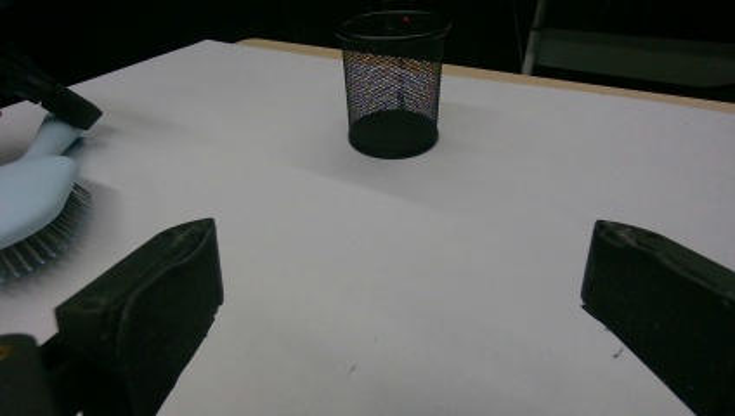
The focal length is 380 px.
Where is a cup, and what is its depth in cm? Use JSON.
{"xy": [390, 39], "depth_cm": 25.8}
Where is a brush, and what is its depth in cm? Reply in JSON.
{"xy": [44, 201], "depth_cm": 23.1}
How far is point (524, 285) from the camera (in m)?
0.212
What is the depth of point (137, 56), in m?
1.217
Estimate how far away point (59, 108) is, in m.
0.336
